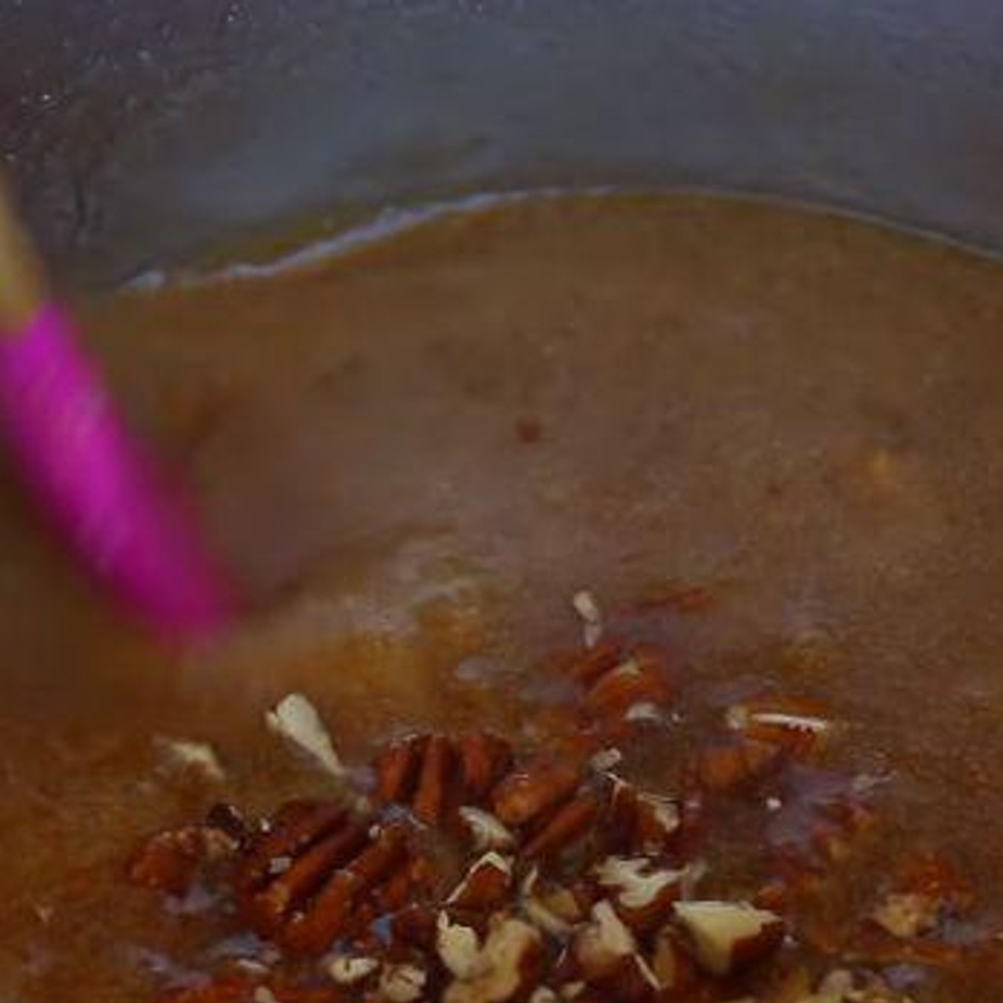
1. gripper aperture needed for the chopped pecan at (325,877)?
1.8 cm
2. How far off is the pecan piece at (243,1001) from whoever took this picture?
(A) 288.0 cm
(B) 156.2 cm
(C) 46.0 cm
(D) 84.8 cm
C
